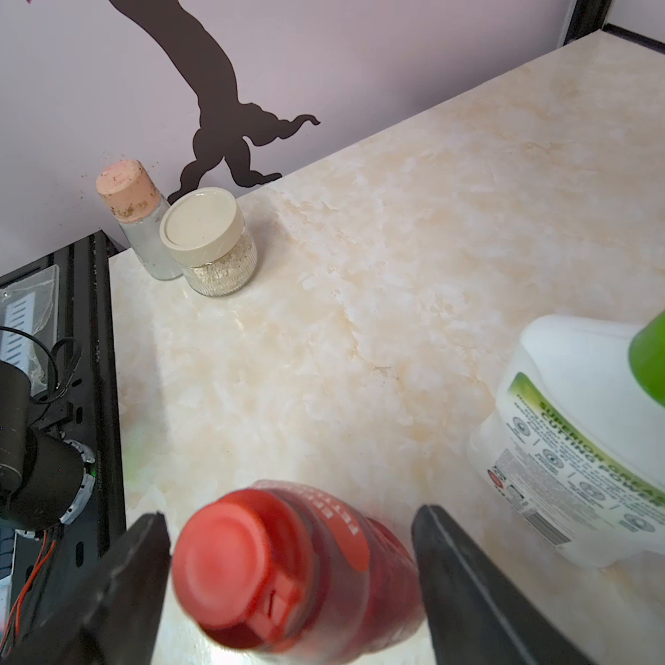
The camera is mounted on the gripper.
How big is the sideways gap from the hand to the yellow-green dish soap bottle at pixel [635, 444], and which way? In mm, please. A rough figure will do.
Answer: Right: 111 millimeters.
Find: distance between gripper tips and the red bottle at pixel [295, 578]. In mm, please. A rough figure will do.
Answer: ~19 millimeters.
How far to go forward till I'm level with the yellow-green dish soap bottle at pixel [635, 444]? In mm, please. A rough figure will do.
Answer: ~30 millimeters.
